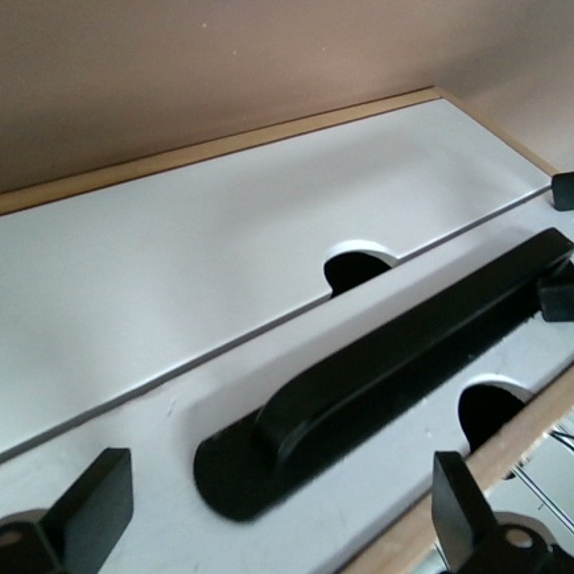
Prompt: what depth is the handle at 391,368 at
Give it in cm.
Response: 18.8 centimeters.

Prompt: If the end effector should aim straight at the plain white strip at 155,263, what in-plane move is needed, in cm?
Response: Left by 6.0 centimeters, up by 5.9 centimeters.

Prompt: how far is the handle at 391,368 off the gripper centerline, left or right, in cm?
Response: Right by 3.8 centimeters.

Prompt: What vertical correction in the tool frame aligns the tool tip with the handle at 391,368, in cm?
Response: Up by 2.3 centimeters.

